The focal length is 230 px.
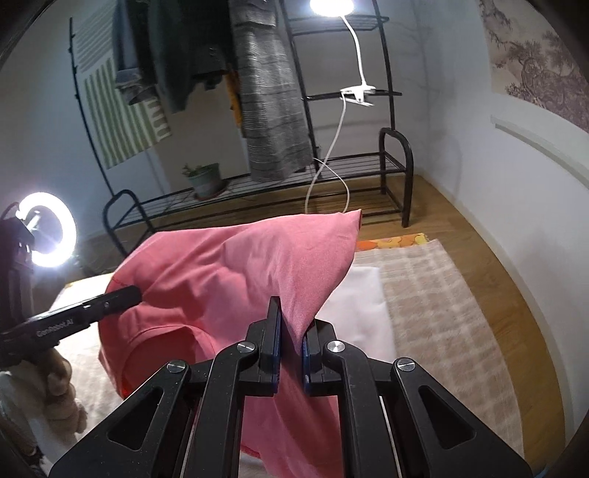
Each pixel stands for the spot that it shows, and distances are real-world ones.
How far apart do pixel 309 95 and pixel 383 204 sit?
706 millimetres

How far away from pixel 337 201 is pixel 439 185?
65.6 cm

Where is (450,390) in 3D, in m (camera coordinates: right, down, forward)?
(0.190, 0.174, 0.171)

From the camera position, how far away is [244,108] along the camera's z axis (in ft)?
1.843

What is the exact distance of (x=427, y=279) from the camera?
302 millimetres

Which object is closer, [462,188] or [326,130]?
[462,188]

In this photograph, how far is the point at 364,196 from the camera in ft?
3.701

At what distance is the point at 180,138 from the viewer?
1131mm

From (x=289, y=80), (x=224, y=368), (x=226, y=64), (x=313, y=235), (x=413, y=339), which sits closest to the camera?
(x=224, y=368)

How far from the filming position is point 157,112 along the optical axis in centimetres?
70.4

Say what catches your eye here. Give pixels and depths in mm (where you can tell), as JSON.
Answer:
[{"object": "pink T-shirt", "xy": [228, 265], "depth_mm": 182}, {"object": "ring light", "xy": [48, 228]}]

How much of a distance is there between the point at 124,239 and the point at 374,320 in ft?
5.499

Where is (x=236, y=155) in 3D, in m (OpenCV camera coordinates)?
(-0.318, -0.532, 1.246)

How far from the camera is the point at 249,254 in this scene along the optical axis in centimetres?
16.5

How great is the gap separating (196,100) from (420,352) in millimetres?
1413

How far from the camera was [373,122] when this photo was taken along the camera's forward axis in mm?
1096

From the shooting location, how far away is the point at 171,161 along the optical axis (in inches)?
47.84

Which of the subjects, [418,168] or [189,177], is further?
[418,168]
